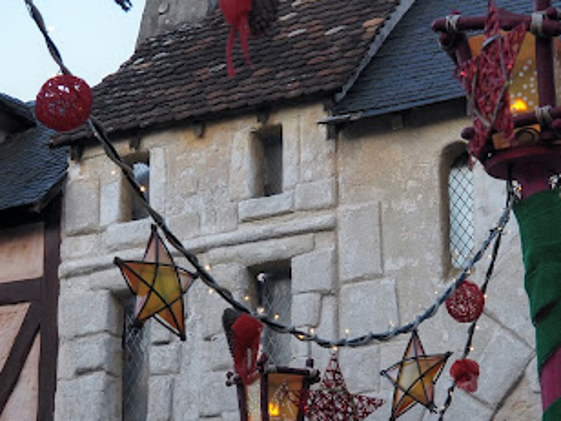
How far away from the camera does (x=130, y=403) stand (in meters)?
12.0

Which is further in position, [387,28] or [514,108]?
[387,28]

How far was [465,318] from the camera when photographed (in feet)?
31.2

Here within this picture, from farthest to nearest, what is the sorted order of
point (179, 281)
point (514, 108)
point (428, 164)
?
point (428, 164) → point (179, 281) → point (514, 108)

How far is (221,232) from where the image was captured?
38.6 ft

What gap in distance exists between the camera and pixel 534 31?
6963mm

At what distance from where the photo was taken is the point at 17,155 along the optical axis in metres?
13.7

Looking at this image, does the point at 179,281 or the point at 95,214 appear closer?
the point at 179,281

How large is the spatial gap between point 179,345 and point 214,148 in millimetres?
1481

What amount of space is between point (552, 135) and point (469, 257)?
4.06 m

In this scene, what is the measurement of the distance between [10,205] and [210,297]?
1881mm

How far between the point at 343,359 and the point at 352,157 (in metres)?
1.44

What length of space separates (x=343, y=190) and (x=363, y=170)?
7.7 inches

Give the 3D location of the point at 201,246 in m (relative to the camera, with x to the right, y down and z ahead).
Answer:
(-0.57, 0.26, 11.76)

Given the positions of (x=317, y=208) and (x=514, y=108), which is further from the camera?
(x=317, y=208)

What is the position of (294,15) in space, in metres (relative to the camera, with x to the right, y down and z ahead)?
(0.11, -1.57, 13.16)

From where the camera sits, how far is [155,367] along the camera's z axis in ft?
38.2

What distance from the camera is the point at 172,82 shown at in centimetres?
1279

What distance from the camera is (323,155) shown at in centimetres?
1155

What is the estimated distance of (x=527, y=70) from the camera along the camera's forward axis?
22.7 feet

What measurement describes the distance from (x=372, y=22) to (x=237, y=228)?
1.96m

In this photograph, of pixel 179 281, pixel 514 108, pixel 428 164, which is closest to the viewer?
pixel 514 108

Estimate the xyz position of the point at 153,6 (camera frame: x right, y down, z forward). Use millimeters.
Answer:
(-1168, -1882, 15072)
